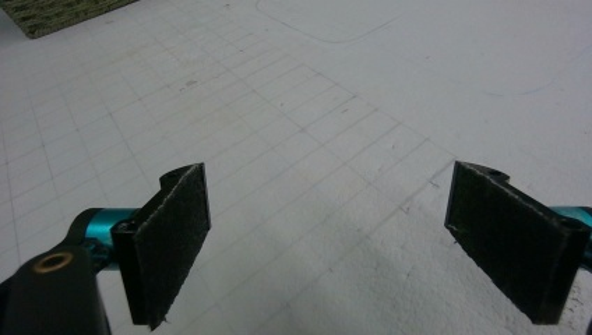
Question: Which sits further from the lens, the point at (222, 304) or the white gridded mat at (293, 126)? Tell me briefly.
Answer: The white gridded mat at (293, 126) is the more distant one.

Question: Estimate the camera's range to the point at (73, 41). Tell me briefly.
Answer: The depth is 32.0 centimetres.

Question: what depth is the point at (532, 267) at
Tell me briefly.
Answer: Roughly 6.8 centimetres from the viewpoint.

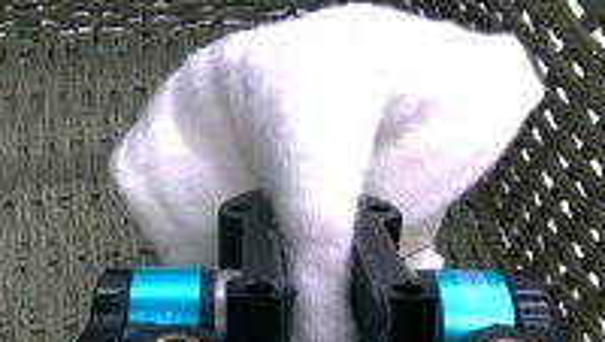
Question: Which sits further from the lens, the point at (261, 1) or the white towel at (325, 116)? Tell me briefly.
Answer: The point at (261, 1) is the more distant one.

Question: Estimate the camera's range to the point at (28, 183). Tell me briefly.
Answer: The depth is 23.3 centimetres.

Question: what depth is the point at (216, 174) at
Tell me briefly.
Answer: Roughly 12.7 centimetres from the viewpoint.

